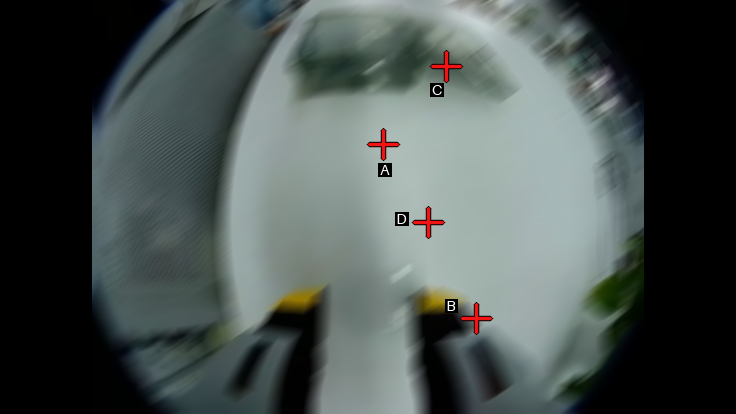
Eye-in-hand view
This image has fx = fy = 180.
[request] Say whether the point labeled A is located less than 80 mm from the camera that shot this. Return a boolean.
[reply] False
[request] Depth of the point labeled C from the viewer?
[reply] 118 mm
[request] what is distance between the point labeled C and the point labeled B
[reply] 225 mm
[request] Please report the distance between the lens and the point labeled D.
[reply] 129 mm
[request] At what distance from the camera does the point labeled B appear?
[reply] 114 mm
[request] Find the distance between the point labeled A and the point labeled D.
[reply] 71 mm
